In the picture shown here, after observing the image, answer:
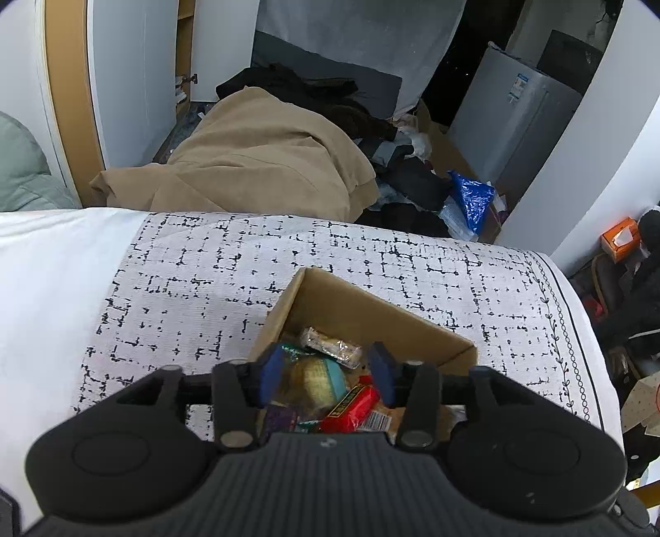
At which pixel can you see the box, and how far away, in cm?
(342, 306), 23.2 cm

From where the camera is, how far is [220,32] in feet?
3.59

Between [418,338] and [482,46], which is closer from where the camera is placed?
[418,338]

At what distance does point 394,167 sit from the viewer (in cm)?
126.1

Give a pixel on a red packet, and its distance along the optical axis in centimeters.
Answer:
(351,409), 20.4 centimeters

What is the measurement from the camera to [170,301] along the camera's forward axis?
0.925 ft

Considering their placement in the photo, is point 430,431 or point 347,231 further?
point 347,231

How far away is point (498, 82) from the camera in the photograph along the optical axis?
996mm

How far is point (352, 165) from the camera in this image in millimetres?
756

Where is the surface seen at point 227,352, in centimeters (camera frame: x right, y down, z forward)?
(-9.1, 7.1, 26.4)

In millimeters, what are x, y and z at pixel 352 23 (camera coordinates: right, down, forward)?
(138, -1340, 1228)

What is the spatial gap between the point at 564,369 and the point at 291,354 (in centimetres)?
38.7

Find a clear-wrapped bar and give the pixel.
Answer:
(332, 347)

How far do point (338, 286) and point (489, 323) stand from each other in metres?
0.25

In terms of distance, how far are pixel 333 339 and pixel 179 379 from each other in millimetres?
184

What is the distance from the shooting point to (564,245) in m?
0.70

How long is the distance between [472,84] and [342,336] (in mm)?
1522

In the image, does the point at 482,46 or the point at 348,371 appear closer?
the point at 348,371

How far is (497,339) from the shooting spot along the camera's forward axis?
0.34 meters

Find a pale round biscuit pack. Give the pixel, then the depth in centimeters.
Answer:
(316, 380), 22.8 centimeters

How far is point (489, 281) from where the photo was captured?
392mm
